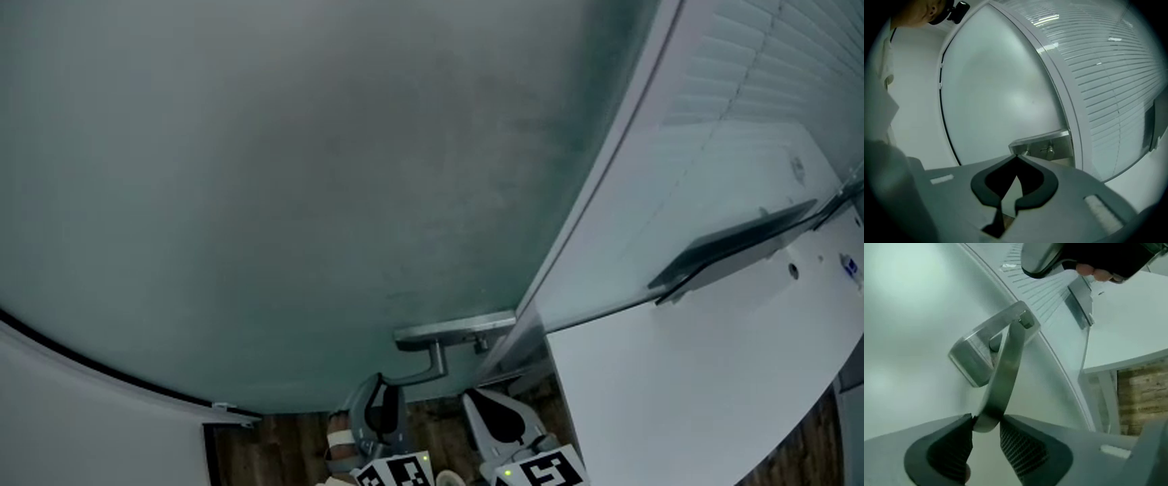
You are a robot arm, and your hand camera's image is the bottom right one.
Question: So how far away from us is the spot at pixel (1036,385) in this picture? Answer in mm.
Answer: 275 mm

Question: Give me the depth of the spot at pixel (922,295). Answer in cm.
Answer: 14.1 cm

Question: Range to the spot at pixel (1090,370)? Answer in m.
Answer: 0.406 m

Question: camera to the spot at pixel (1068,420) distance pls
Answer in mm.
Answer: 348 mm

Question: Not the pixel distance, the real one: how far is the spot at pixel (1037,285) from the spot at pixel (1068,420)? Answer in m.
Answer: 0.467 m

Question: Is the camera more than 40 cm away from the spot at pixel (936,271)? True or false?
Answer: false

